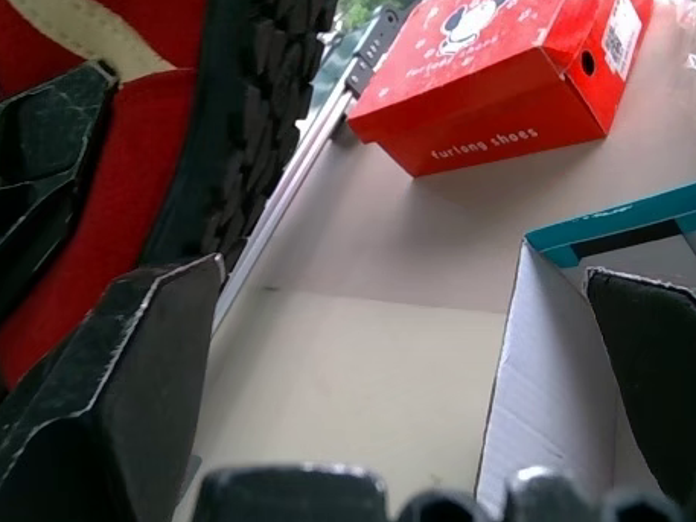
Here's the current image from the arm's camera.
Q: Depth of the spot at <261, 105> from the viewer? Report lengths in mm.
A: 108mm
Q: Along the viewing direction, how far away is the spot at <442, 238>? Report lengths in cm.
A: 46.8cm
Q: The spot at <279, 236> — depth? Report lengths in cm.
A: 70.0cm
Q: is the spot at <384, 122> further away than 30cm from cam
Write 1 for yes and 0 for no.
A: 1
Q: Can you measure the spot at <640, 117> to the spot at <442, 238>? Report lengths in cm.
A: 16.3cm
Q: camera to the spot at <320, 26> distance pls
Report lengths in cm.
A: 13.0cm
